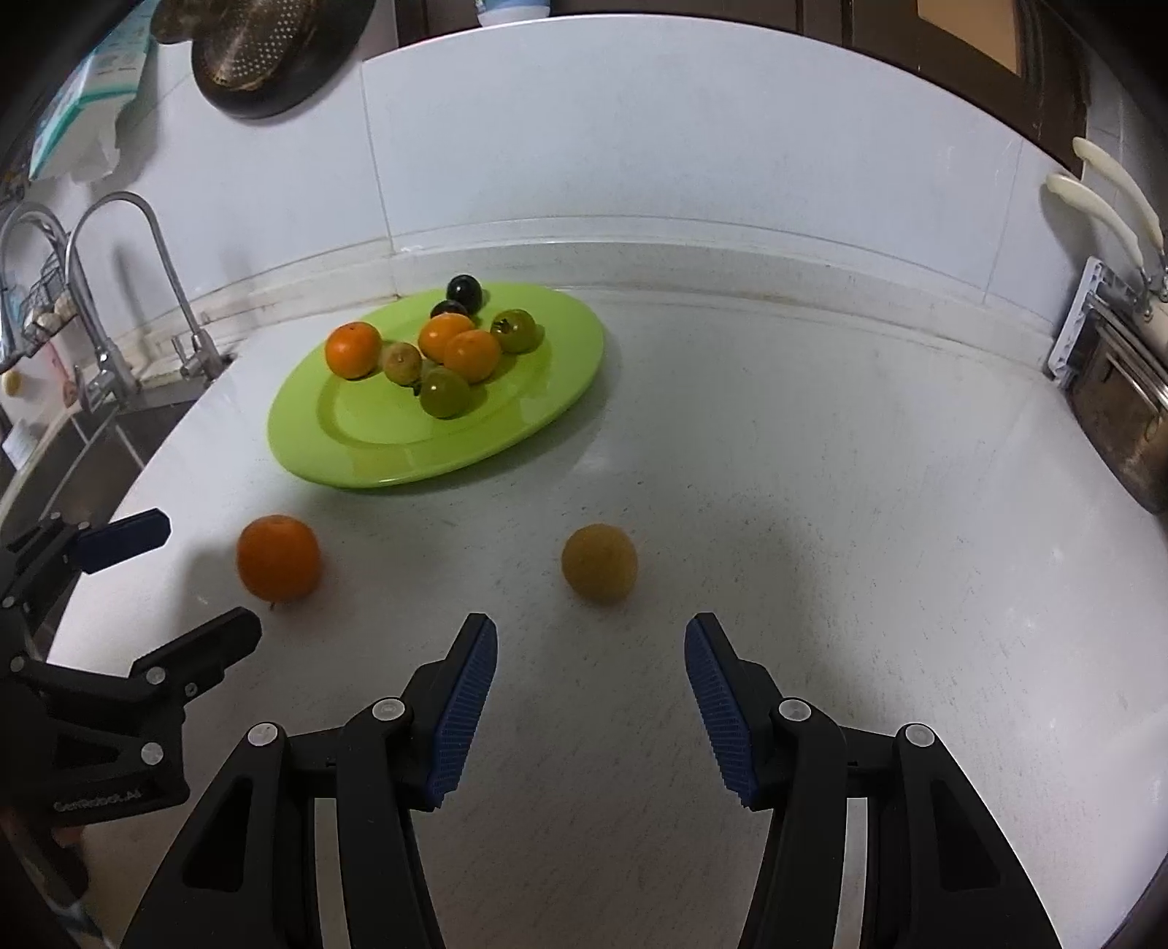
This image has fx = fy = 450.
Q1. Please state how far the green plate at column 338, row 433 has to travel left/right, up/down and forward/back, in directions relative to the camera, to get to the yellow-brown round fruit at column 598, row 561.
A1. 14.7cm to the right, 5.9cm down and 7.5cm back

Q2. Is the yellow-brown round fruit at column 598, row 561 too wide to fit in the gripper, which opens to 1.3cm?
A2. yes

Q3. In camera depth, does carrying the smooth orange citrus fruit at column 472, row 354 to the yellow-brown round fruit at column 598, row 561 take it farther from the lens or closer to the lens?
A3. closer

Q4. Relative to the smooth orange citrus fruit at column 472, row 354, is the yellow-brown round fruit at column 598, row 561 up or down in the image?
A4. down

